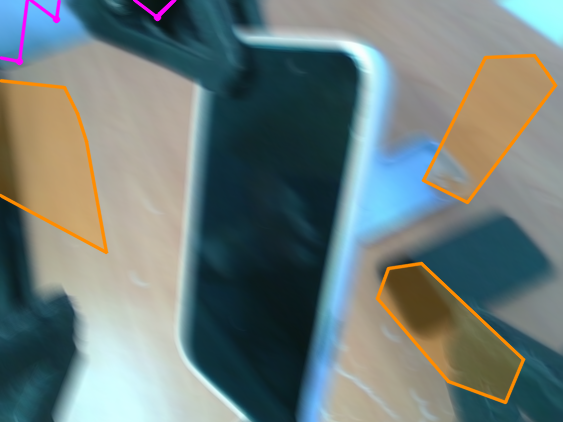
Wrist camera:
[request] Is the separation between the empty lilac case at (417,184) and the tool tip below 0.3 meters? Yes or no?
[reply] no
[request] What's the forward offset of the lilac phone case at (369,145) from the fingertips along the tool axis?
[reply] 0.036 meters
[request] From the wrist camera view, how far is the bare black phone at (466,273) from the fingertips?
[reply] 0.324 meters
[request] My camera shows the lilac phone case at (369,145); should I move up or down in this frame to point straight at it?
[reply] up
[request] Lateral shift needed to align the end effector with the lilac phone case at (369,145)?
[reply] right: 0.029 meters
